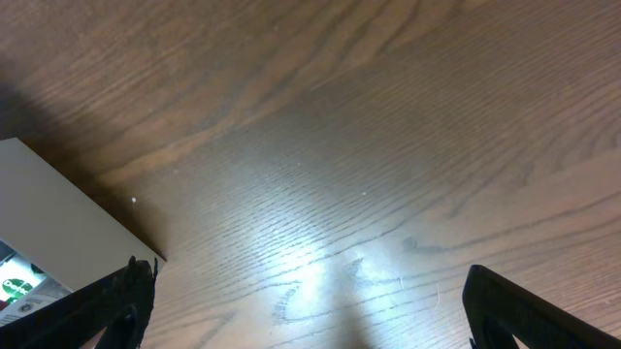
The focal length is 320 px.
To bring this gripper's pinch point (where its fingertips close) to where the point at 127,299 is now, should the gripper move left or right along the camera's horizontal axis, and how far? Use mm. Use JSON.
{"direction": "left", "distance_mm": 47}

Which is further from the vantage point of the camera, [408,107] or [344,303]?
[344,303]

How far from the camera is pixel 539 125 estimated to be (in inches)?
11.54

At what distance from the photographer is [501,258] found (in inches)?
13.26

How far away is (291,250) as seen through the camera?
1.098 feet

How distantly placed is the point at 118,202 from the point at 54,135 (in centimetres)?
8.5

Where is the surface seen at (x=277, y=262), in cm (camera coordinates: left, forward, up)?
(3.2, 34.0, -9.6)

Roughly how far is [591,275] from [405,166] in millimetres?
250

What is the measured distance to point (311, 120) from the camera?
0.293 m

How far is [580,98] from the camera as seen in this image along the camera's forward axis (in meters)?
0.286

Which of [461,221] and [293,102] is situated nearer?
[293,102]

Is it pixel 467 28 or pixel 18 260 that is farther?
pixel 18 260

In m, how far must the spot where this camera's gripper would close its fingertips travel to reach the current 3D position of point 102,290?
0.053

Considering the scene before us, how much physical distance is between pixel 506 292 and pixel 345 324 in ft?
1.061

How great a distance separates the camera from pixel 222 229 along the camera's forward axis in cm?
32.8

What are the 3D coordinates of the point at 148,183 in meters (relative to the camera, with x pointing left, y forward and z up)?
(0.158, 0.313, -0.011)

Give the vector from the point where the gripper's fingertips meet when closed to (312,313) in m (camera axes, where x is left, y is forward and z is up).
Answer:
(-0.006, 0.265, -0.127)

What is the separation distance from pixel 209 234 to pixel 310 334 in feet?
0.558

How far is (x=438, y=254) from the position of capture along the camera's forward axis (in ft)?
1.101

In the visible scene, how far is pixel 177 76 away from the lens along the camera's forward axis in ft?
0.924

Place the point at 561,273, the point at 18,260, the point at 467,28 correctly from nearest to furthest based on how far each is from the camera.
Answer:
the point at 467,28, the point at 18,260, the point at 561,273

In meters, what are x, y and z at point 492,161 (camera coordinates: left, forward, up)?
(-0.179, 0.304, 0.011)

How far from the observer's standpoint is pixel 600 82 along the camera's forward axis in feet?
0.923

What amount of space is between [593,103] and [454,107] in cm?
12.7

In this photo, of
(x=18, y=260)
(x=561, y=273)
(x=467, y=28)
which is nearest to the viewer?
(x=467, y=28)

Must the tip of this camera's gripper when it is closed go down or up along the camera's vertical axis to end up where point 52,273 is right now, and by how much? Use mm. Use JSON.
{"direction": "down", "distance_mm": 43}

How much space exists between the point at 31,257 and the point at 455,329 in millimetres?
421
